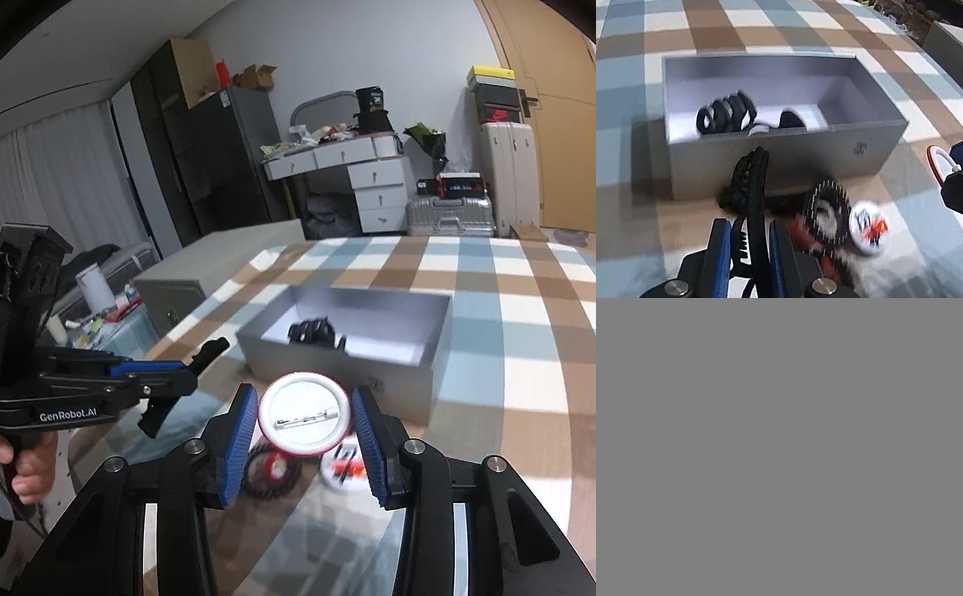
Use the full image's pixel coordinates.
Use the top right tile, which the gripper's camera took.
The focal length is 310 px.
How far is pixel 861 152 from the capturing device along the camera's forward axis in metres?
0.236

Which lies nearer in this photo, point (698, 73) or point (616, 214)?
point (616, 214)

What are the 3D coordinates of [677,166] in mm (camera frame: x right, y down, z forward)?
(-62, 11, 181)

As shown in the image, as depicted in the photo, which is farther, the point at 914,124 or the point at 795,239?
the point at 914,124

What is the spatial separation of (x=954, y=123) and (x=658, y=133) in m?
0.358

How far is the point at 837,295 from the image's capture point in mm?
75

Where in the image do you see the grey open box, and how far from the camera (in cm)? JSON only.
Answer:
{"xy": [784, 156], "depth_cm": 20.8}

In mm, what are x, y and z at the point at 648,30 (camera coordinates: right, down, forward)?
(-176, -165, 372)

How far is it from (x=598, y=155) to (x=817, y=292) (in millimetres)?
219

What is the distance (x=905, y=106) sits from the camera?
362 mm

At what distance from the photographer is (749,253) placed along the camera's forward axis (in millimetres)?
118

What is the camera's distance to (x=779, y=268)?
0.087 metres

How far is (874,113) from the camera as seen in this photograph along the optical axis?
26.7 cm

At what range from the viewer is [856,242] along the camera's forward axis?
208mm

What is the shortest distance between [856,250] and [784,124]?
0.110m

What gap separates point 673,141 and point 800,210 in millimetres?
105

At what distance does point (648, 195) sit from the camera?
210 mm

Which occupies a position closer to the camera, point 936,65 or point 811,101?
point 811,101
